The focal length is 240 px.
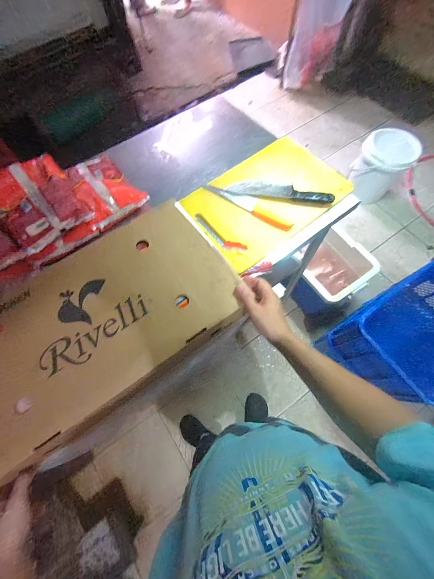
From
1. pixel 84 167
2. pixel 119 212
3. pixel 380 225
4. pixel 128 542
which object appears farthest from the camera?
pixel 380 225

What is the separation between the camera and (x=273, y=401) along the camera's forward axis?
1.394 metres

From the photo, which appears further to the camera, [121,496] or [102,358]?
[121,496]

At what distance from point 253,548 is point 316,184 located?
2.581 ft

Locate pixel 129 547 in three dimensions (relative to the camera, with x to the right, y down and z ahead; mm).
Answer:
(-398, 1175, 1108)

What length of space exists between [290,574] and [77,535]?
45.21 inches

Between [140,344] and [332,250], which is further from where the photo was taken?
[332,250]

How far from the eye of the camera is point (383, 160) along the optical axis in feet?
5.094

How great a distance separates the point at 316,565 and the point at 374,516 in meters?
0.062

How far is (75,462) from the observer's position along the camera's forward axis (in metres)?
1.183

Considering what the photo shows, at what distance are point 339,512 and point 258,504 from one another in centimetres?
8.9

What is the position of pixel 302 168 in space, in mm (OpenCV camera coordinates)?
(252, -355, 716)

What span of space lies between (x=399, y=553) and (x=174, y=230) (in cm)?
55.4

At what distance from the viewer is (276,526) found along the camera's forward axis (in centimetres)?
23.9

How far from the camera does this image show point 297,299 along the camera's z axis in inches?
60.39

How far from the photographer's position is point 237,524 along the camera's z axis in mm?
255

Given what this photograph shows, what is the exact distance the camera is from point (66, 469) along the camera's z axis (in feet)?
3.768

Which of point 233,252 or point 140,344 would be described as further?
point 233,252

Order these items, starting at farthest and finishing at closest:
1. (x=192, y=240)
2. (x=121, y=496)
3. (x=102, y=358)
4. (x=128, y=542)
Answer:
1. (x=121, y=496)
2. (x=128, y=542)
3. (x=192, y=240)
4. (x=102, y=358)

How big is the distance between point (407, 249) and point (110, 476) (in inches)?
91.90

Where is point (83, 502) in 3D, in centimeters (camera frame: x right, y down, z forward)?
(-63.3, 101.4, 115.8)

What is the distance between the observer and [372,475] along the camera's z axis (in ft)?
1.188

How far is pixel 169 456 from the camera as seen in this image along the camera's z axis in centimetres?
140.7
